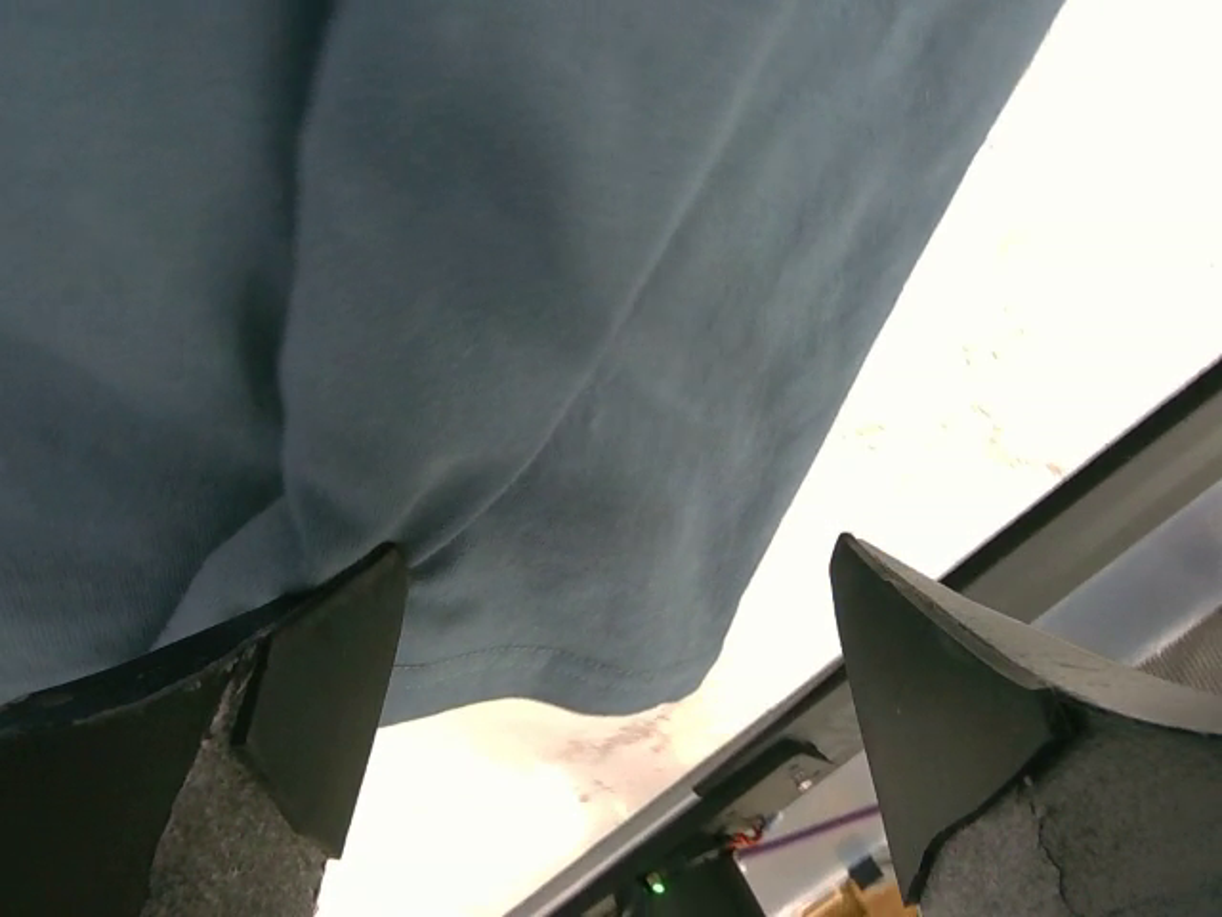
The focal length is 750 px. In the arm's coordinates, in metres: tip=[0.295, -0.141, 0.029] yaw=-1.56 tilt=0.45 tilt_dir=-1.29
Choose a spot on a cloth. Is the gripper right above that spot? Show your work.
Cloth: pixel (510, 291)
Where the gripper would land: (577, 493)
Gap right in the image ≈ -0.010 m
Gap up in the image ≈ 0.053 m
Image right, in the arm's axes = (cos(yaw), sin(yaw)) = (cos(-1.56), sin(-1.56)) = (0.011, -1.000)
Image up, in the arm's axes = (-sin(yaw), cos(yaw)) = (1.000, 0.011)
Move = gap right × image right + gap up × image up = -0.010 × (0.011, -1.000) + 0.053 × (1.000, 0.011) = (0.053, 0.011) m
Goal = tip + move = (0.295, -0.141) + (0.053, 0.011) = (0.348, -0.130) m
Distance to move = √(0.053² + 0.011²) = 0.054 m
Lined up (within 0.02 m)? 0.054 ≥ 0.02, so no
